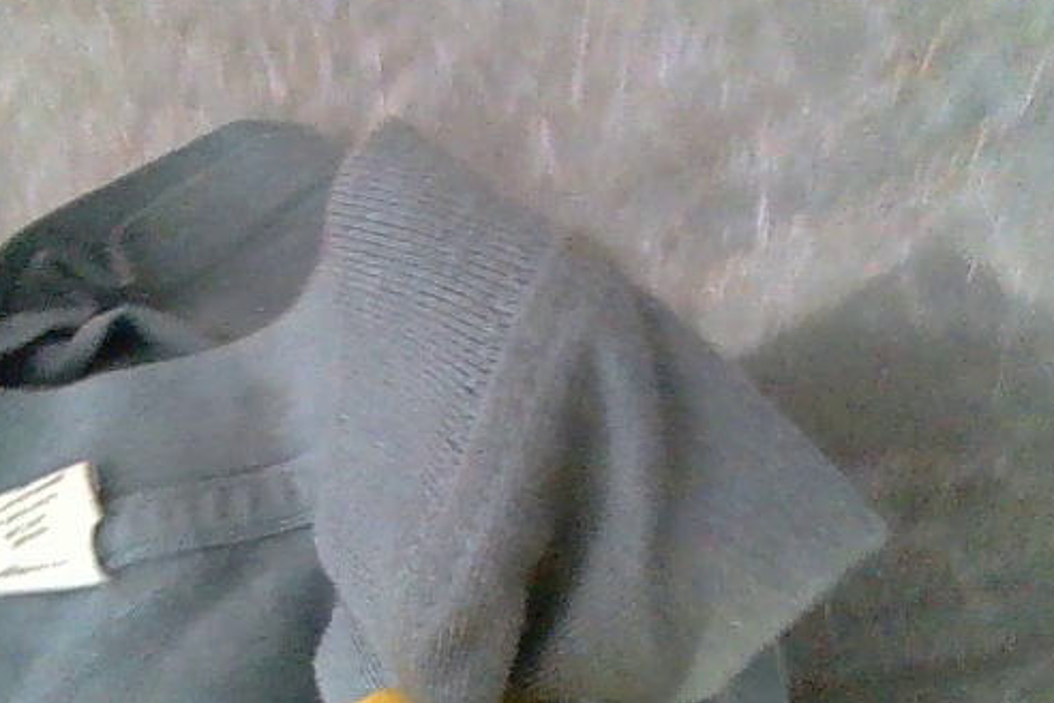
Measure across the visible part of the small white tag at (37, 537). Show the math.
Actual size ≈ 1.8 cm
Opposite edges: (26, 486), (50, 590)
Size in pixels = √((50 - 26)² + (590 - 486)²) = 107 px
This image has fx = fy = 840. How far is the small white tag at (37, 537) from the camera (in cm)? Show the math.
Depth = focal length × actual size / size in pixels = 840 × 1.8 / 107 = 14.1 cm
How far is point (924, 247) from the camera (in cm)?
15.1
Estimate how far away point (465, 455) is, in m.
0.08
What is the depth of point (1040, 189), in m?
0.14
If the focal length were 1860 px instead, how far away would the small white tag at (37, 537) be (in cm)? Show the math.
Depth = focal length × actual size / size in pixels = 1860 × 1.8 / 107 = 31.3 cm
